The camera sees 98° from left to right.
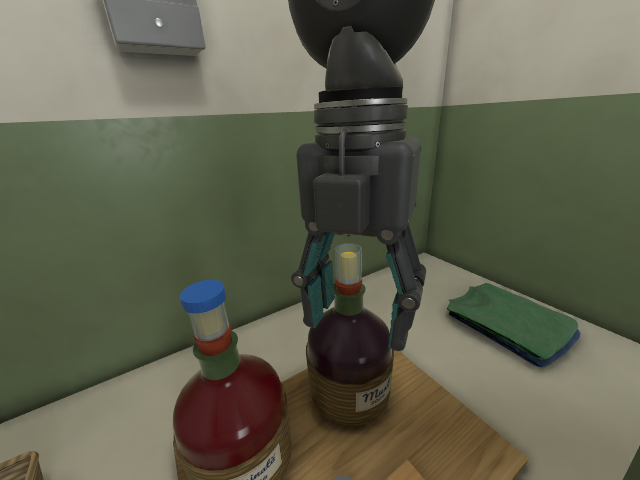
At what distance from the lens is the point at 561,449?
1.474 ft

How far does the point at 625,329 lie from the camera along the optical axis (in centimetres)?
67.0

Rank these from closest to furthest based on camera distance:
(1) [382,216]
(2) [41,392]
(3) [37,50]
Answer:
1. (1) [382,216]
2. (3) [37,50]
3. (2) [41,392]

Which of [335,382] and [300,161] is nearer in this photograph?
[300,161]

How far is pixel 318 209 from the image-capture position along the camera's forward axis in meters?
0.182

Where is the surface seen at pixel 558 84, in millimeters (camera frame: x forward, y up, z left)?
(661, 366, -562)

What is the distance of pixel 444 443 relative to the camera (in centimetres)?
45.2

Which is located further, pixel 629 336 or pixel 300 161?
pixel 629 336

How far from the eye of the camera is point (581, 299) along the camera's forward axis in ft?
2.389

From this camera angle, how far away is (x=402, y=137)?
18.3cm

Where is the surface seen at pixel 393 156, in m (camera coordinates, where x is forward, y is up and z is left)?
(0.170, 0.051, -0.045)

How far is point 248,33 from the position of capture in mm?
561

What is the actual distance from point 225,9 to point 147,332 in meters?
0.689

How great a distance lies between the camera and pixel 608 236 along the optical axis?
0.654 m

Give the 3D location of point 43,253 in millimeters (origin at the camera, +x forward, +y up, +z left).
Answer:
(499, -24, 491)

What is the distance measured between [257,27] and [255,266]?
528mm

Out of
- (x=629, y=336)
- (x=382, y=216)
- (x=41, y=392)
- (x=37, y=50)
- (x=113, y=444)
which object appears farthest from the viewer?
(x=629, y=336)

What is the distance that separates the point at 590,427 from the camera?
1.567 ft

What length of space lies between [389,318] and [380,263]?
27.9 cm

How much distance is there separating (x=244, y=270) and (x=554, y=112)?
0.856 metres

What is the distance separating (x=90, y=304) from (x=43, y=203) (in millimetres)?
209

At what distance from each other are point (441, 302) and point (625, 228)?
43.1 cm

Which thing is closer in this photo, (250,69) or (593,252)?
(250,69)
